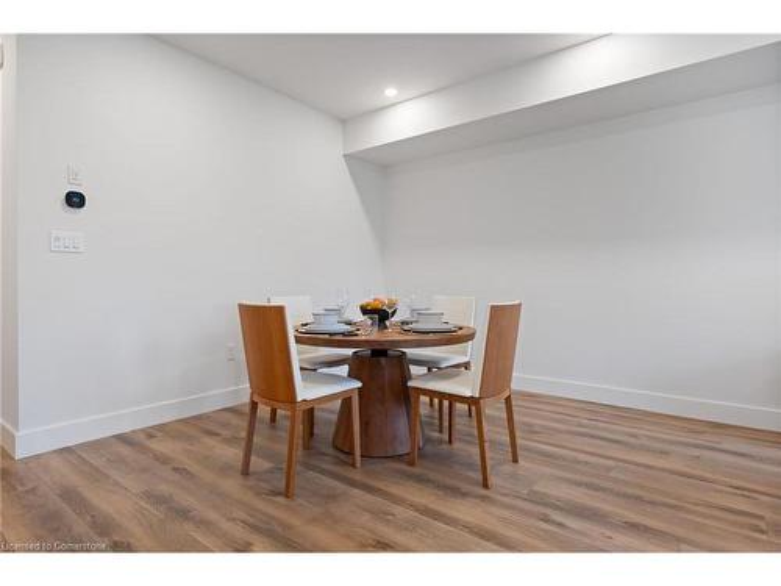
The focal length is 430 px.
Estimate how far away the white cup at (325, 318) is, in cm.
235.7
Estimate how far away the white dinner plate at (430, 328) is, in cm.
233.8
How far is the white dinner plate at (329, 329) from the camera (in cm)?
227.5
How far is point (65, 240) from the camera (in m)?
2.482
